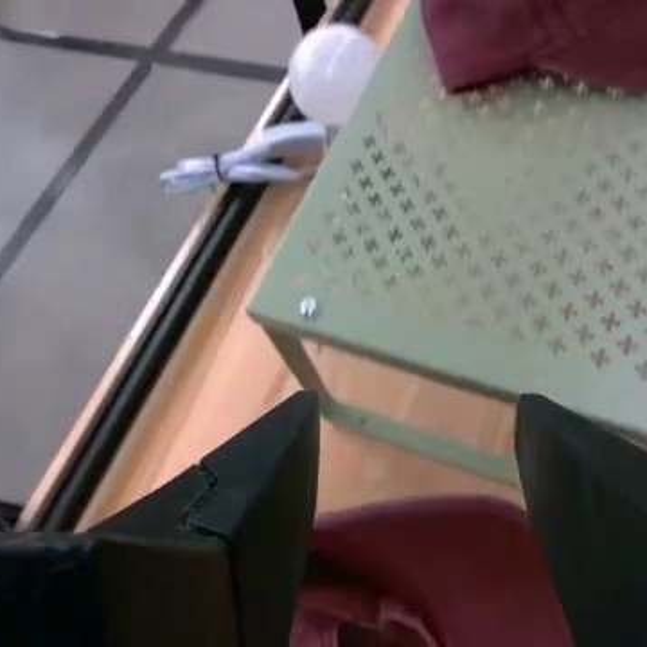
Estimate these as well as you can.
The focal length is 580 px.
Query: How big is the gap between the gripper tips and the maroon hat seen at (414, 574)? No need to be exact. Reply in plain English.
Result: Straight-line range from the fingertips to the maroon hat seen at (414, 574): 23 cm.
Query: The pale green perforated stand seen at (631, 252) — how far ahead of the fingertips along the approach axis? No need to be exact. Reply in plain English.
Result: The gripper's remaining advance to be level with the pale green perforated stand seen at (631, 252) is 13 cm.
Query: how much distance between gripper fingers and the white bulb seen at (333, 67)
No need to be exact. Reply in plain English.
Result: Measured at the fingertips, my distance to the white bulb seen at (333, 67) is 28 cm.
Query: If the gripper were to line up with the pale green perforated stand seen at (631, 252), would it shift left or right? Reply in plain English.
Result: In this image, the pale green perforated stand seen at (631, 252) sits on the gripper's right.
